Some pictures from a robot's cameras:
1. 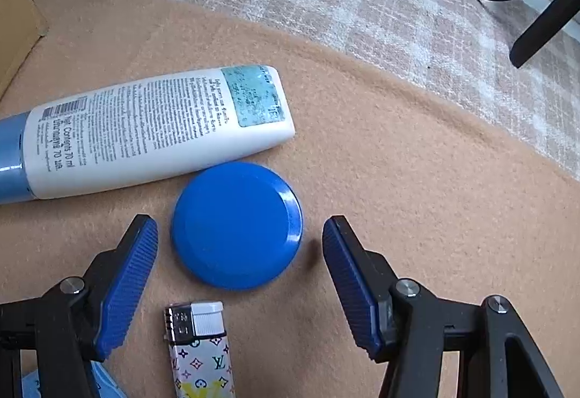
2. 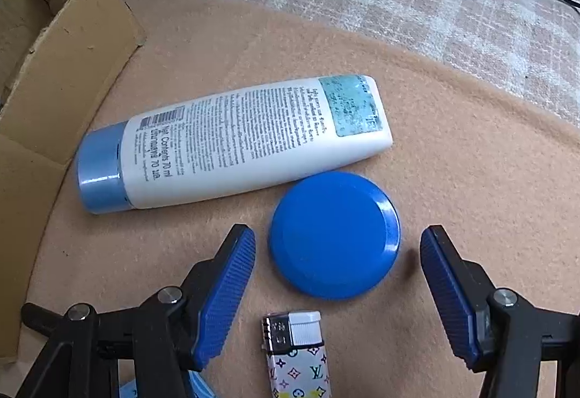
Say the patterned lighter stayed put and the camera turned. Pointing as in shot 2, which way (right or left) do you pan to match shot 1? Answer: Right
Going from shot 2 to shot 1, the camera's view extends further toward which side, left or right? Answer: Right
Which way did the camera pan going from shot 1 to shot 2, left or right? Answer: Left
